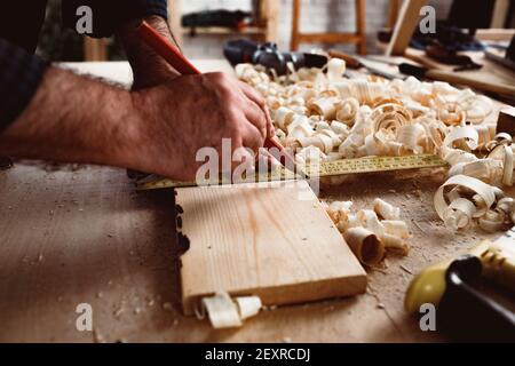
**Question:** From this vantage point, how far off is the wooden plank seen at (263,246)?
1) 562 mm
2) 293 mm
3) 1078 mm
4) 152 mm
**Answer:** 1) 562 mm

**Question:** The surface at (136,117) is how far from the wooden plank seen at (263,246)?
1) 84 mm
2) 220 mm
3) 136 mm
4) 52 mm
**Answer:** 3) 136 mm

**Question:** What's the camera's distance to the surface at (192,81)?
1) 2646 mm
2) 1261 mm
3) 601 mm
**Answer:** 3) 601 mm

**Question:** How far is the surface at (136,117) from where the picture was taken?
1) 351 mm
2) 217 mm
3) 134 mm
4) 567 mm
**Answer:** 4) 567 mm

**Question:** Please report the distance between the lens and the surface at (112,244).
1) 310 mm
2) 599 mm
**Answer:** 2) 599 mm

**Question:** Tell me the distance from the viewpoint to the surface at (216,191).
1) 1052 mm
2) 640 mm
3) 1730 mm
**Answer:** 2) 640 mm

**Question:** dist the surface at (112,244) to the surface at (216,191)?
1) 140 mm
2) 99 mm
**Answer:** 2) 99 mm

